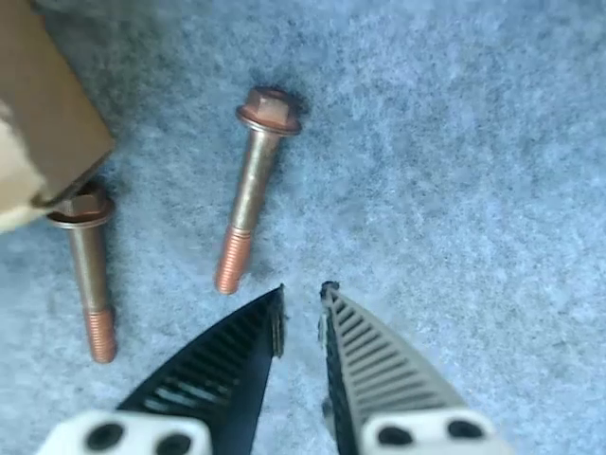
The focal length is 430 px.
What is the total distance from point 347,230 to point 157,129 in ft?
0.243

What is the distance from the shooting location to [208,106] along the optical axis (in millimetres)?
134

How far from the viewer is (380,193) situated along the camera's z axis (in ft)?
0.500

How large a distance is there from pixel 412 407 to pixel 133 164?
0.111 metres

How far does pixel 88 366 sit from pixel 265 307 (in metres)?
0.104

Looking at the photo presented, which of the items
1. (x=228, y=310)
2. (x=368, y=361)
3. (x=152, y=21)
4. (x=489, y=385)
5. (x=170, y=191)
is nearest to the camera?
(x=368, y=361)

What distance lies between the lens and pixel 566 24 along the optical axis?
0.131 m

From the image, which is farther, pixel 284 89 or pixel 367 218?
pixel 367 218

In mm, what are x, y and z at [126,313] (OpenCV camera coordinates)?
(-69, 34, 167)

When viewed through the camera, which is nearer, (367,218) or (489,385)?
(367,218)

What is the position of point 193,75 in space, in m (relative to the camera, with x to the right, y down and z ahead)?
(-0.033, -0.046, 0.129)

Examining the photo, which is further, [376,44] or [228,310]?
[228,310]

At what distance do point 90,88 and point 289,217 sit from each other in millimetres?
74

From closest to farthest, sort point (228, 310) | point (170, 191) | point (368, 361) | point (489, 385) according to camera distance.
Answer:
1. point (368, 361)
2. point (170, 191)
3. point (228, 310)
4. point (489, 385)

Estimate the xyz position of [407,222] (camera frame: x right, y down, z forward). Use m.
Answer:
(0.039, -0.002, 0.159)

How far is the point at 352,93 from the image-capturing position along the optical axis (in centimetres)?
13.5

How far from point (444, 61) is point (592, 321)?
0.449ft

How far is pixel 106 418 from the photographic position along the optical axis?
0.076m

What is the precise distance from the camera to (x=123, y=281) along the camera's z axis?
0.161 meters

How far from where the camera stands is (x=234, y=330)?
10.9cm

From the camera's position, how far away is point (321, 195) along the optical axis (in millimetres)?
151

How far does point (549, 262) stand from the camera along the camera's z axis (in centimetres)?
17.2

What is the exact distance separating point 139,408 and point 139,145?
8.5cm
